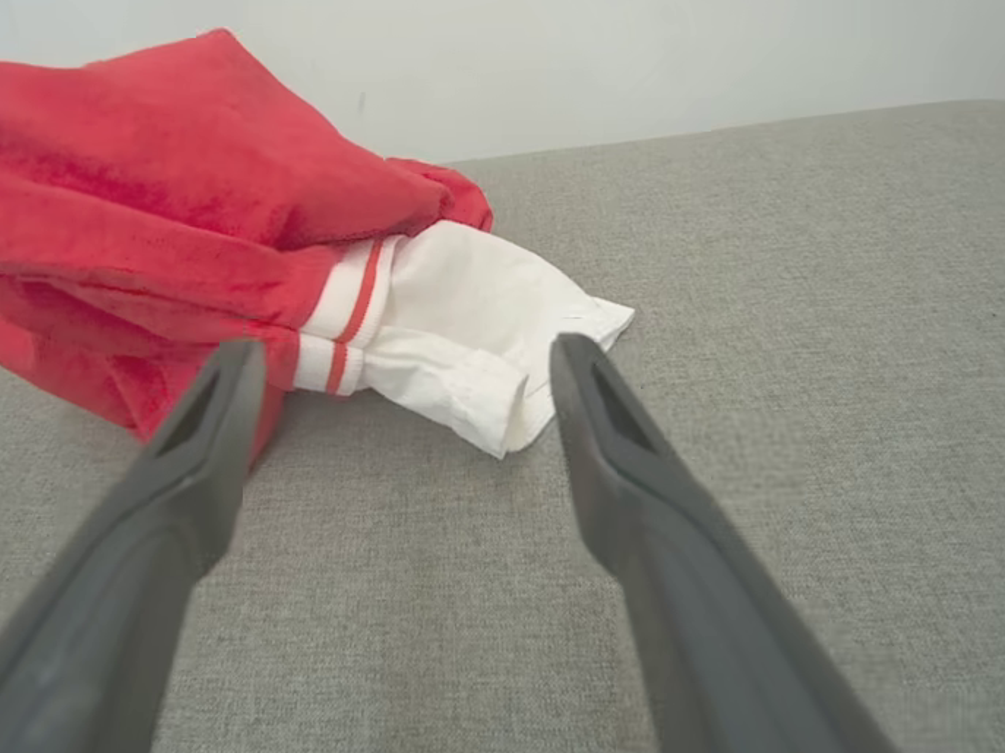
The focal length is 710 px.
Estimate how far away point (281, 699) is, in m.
0.20
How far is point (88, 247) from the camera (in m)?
0.18
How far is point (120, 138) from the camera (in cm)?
19.2
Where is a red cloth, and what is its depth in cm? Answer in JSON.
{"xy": [128, 193], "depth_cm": 19.3}
